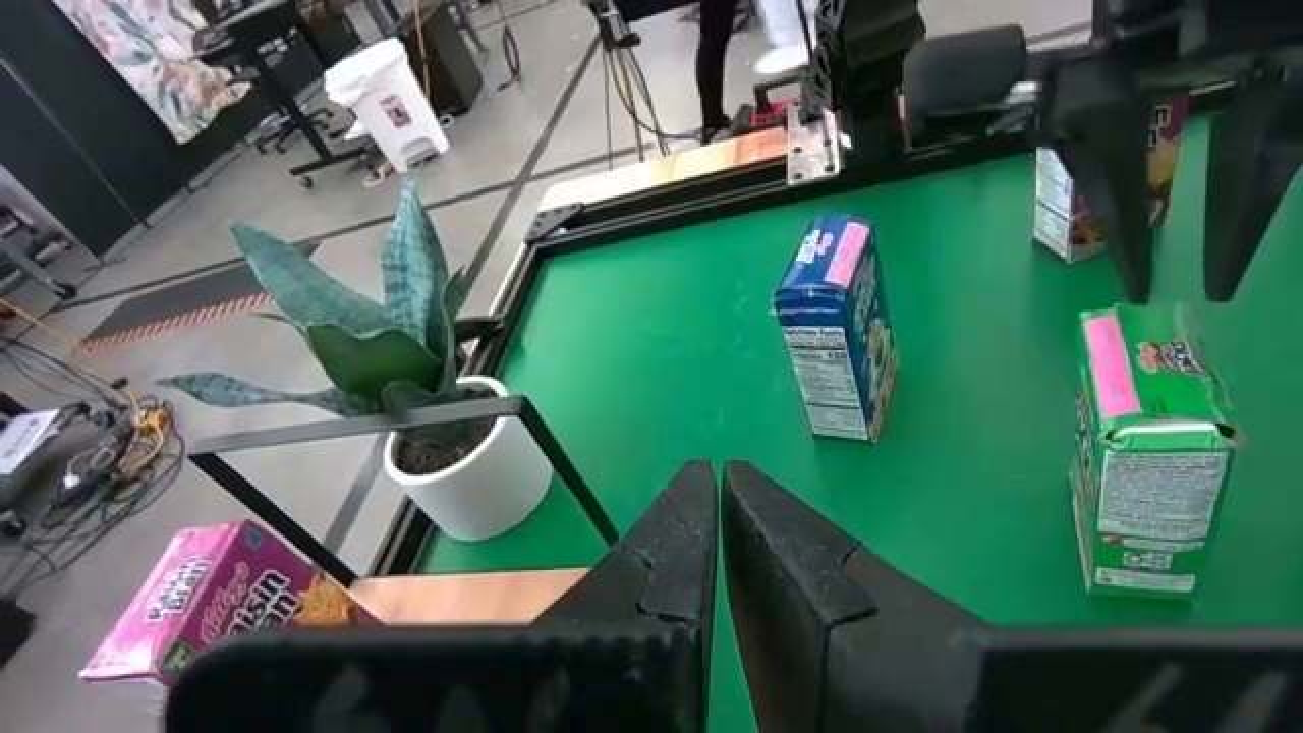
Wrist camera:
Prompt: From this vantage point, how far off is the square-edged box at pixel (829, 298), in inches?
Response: 13.6 inches

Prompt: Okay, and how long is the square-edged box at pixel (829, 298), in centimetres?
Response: 13.7 centimetres

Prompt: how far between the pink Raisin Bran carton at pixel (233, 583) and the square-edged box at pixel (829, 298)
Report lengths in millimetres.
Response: 315 millimetres

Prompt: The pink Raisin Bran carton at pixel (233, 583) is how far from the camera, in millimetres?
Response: 292 millimetres

